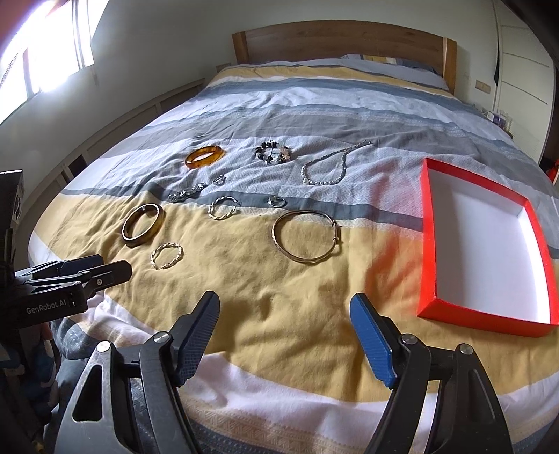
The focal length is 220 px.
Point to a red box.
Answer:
(432, 224)

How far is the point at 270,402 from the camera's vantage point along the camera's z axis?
0.382 feet

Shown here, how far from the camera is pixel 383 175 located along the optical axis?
0.27 meters

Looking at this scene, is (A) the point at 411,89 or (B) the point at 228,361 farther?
(A) the point at 411,89

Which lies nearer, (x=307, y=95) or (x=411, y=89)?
(x=307, y=95)

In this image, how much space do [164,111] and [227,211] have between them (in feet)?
5.90

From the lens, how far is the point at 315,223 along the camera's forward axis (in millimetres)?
228

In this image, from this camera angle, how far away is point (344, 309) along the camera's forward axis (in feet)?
0.52

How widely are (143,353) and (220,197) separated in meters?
0.24

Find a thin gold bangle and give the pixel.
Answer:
(306, 240)

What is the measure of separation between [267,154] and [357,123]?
24.1cm

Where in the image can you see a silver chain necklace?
(327, 164)

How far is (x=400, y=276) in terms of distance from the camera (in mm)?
177

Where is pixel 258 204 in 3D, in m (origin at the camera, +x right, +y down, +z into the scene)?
(-0.032, -0.040, 0.256)

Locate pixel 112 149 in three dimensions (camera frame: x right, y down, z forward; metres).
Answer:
(-0.684, -0.350, 0.596)

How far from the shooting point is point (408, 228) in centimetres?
20.9

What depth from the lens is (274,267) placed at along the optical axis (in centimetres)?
19.6

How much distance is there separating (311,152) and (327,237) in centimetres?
18.7

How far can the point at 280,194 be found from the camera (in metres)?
0.26

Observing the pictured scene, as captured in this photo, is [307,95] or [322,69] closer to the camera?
[307,95]

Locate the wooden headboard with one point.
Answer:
(342, 42)
